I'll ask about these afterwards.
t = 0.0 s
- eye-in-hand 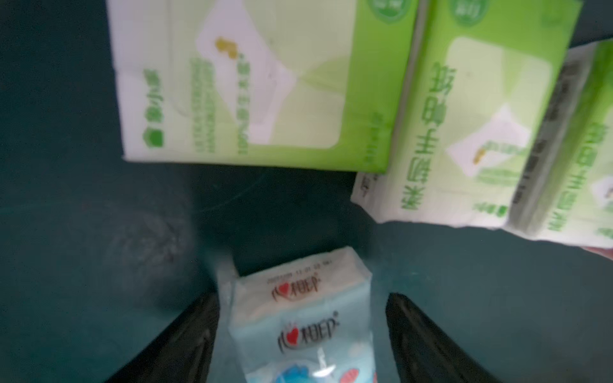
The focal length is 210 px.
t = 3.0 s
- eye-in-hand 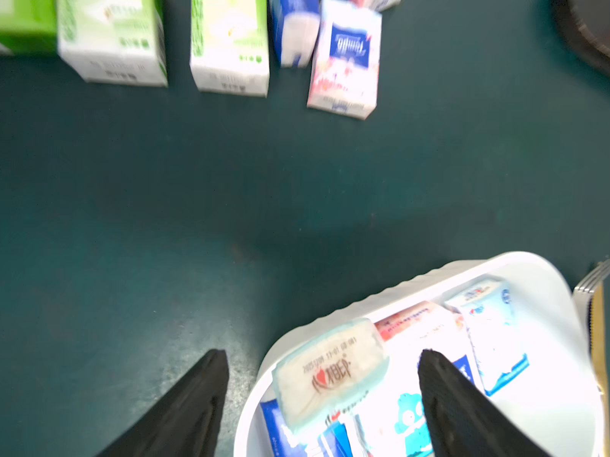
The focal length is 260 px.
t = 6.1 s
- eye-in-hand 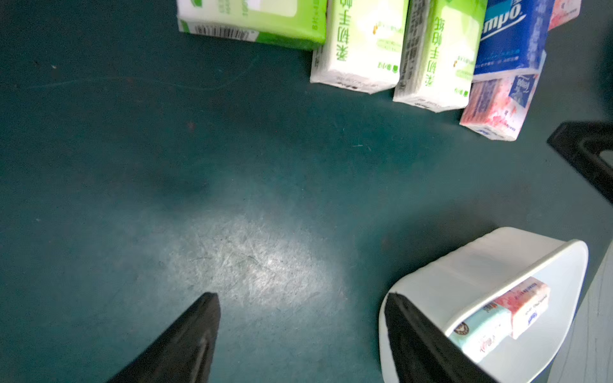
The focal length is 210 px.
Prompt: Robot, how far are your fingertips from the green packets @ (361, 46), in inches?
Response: 5.1 inches

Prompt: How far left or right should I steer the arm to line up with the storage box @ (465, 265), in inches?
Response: 6.1 inches right

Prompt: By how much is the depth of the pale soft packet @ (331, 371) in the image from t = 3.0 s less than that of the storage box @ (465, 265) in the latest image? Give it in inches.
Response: 3.2 inches

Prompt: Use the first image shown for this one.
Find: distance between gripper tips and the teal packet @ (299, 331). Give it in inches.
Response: 0.9 inches

